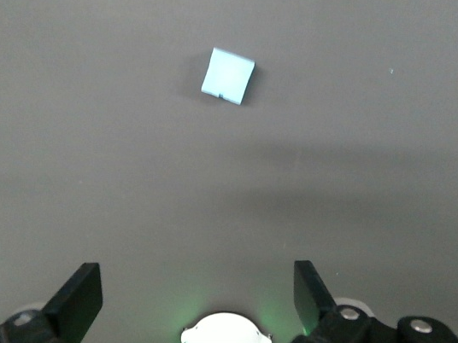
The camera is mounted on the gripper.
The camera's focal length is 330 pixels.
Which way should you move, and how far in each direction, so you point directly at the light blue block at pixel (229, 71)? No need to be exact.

2cm right, 16cm up

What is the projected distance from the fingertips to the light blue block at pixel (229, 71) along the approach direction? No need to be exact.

32cm

